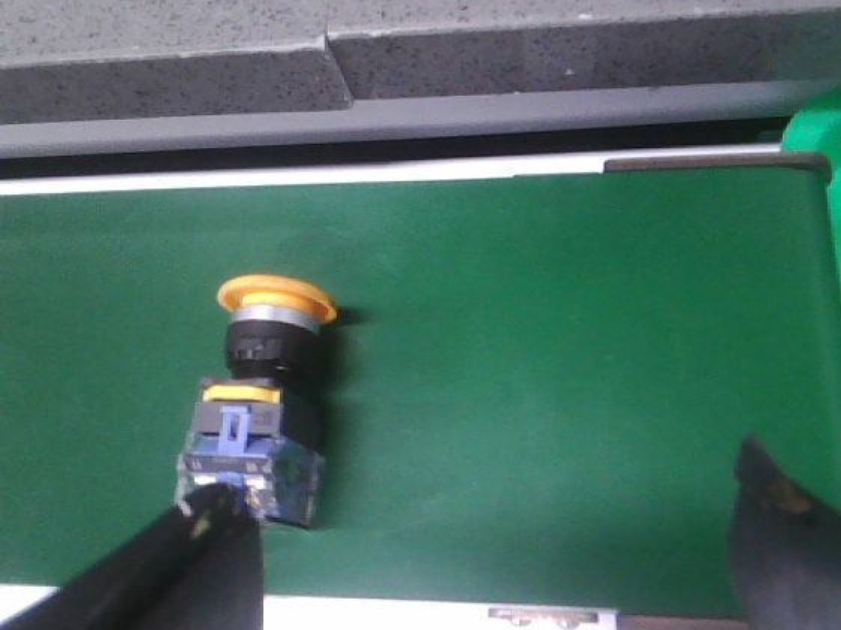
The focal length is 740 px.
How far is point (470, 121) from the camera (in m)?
0.319
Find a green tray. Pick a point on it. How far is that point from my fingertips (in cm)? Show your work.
Where the fingertips would meet: pixel (492, 530), depth ≈ 11.7 cm
Green tray: pixel (563, 349), depth ≈ 24.9 cm
Forward = object depth − fingertip depth = 24.9 − 11.7 = 13.2 cm
Right of the fingertips ≈ 2.7 cm
Down from the fingertips ≈ -2.5 cm
Total distance = √(forward² + right² + down²) = √(13.2² + 2.7² + (-2.5)²) = 13.7 cm
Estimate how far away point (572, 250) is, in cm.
26.0
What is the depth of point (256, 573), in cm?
11.7
